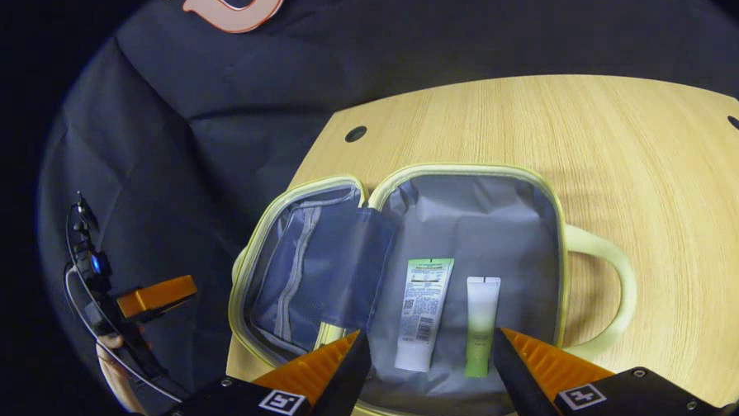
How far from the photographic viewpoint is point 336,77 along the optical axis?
22.27 inches

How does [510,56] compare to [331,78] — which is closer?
[510,56]

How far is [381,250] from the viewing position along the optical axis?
1.027 ft

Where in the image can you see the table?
(677, 191)

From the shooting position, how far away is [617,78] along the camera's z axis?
0.305 metres

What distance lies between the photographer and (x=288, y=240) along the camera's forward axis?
1.354 ft

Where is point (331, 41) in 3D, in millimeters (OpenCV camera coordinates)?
(-102, -396, 457)

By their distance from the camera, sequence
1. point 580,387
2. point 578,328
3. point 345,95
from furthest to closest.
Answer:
point 345,95 → point 578,328 → point 580,387

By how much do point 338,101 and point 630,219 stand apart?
68.8 centimetres

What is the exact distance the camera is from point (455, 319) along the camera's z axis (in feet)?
0.807

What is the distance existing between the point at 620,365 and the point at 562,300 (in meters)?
0.139

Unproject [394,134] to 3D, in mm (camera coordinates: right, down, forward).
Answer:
(45, -168, 518)

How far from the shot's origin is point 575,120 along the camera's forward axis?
0.320 meters

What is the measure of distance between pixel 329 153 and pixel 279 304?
38.3cm

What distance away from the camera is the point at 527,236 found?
25.4cm

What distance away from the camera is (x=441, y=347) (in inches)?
9.26

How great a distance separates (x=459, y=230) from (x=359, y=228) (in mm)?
120

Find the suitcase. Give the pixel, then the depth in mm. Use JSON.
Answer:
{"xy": [463, 248], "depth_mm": 290}

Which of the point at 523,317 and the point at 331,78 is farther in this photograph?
the point at 331,78
